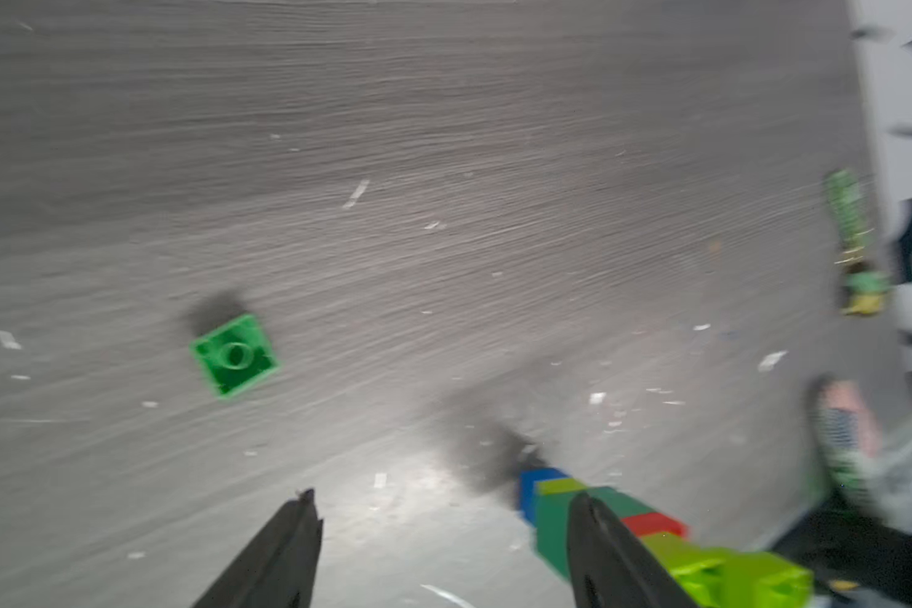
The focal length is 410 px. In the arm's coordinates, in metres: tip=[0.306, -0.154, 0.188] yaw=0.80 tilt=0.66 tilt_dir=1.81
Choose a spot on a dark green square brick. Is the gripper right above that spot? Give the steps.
Dark green square brick: pixel (234, 352)
Spot straight below the gripper: (328, 401)
Offset right in the image ≈ -0.053 m
Offset up in the image ≈ 0.030 m
Image right, in the arm's axes = (cos(yaw), sin(yaw)) = (cos(0.80), sin(0.80)) = (0.697, 0.717)
Image up, in the arm's axes = (-sin(yaw), cos(yaw)) = (-0.717, 0.697)
Move = offset right × image right + offset up × image up = -0.053 × (0.697, 0.717) + 0.030 × (-0.717, 0.697) = (-0.058, -0.017) m
New position = tip + move = (0.306, -0.154) + (-0.058, -0.017) = (0.248, -0.171) m
Length of the move = √((-0.058)² + (-0.017)²) = 0.060 m
Lined up (within 0.02 m)? 0.060 ≥ 0.02, so no
